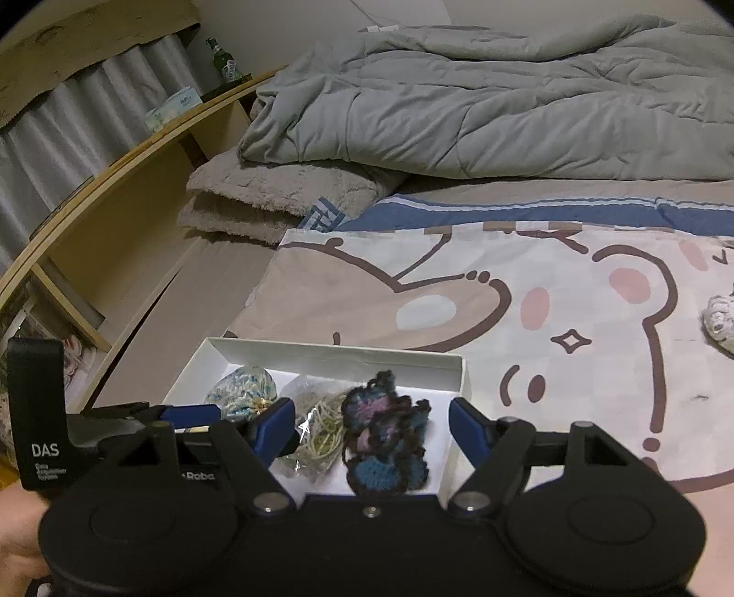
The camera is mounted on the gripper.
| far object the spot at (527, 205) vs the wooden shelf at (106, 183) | The wooden shelf at (106, 183) |
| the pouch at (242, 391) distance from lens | 13 inches |
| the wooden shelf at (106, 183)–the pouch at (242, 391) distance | 23 inches |
